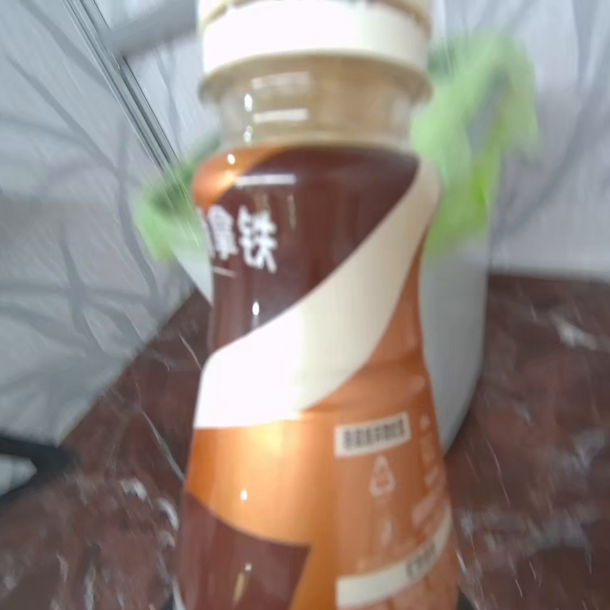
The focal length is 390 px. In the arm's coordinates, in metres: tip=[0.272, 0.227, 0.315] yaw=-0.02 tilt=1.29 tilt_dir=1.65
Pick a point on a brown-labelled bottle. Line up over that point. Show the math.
Brown-labelled bottle: pixel (311, 391)
Spot straight below the gripper: (306, 573)
Error right in the image ~ 0.020 m
Error up in the image ~ 0.004 m
Image right, in the arm's axes = (cos(yaw), sin(yaw)) = (cos(-0.02), sin(-0.02)) = (1.000, -0.020)
Image up, in the arm's axes = (-sin(yaw), cos(yaw)) = (0.020, 1.000)
Move = error right * image right + error up * image up = 0.020 * (1.000, -0.020) + 0.004 * (0.020, 1.000) = (0.020, 0.004) m
Goal = tip + move = (0.272, 0.227) + (0.020, 0.004) = (0.292, 0.231) m
Length of the move = sqrt(0.020**2 + 0.004**2) = 0.02040 m
Lined up already (within 0.02 m)? 0.02040 >= 0.02, so no
